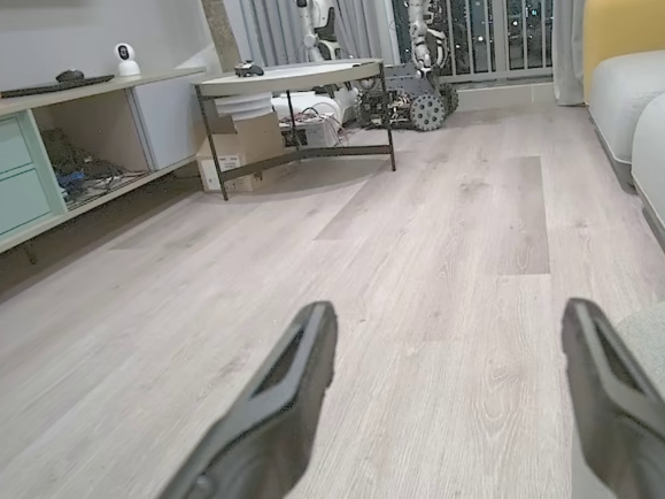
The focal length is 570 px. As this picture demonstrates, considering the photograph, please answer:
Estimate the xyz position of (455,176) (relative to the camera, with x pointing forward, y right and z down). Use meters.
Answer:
(2.268, 0.495, -0.291)

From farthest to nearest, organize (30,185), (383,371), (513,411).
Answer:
(30,185)
(383,371)
(513,411)

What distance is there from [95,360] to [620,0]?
2.564 metres

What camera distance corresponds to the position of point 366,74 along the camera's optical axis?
231.5cm

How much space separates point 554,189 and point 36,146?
1.618 meters

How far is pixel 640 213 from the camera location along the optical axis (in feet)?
5.201

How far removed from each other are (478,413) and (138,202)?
2.064 meters

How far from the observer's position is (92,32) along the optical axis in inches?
99.77

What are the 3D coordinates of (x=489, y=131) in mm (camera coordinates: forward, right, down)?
(2949, 833, -623)

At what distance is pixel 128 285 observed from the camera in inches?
69.29

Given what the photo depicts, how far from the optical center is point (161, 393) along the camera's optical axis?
1190 millimetres

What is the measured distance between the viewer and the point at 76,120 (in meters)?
2.352

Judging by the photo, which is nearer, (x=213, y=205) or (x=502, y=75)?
(x=213, y=205)

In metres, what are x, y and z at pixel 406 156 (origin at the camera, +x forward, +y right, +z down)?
(2.709, 0.351, -0.436)

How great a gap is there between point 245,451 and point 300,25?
375.7cm

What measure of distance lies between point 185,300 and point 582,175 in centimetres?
141.3

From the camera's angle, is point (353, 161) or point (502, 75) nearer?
point (353, 161)

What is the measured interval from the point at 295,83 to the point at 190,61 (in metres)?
1.073

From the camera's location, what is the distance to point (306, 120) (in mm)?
3061

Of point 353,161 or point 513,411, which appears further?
point 353,161

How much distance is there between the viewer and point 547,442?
0.833 meters

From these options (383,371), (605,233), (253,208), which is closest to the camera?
(383,371)

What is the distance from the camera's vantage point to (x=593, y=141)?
2.428 meters
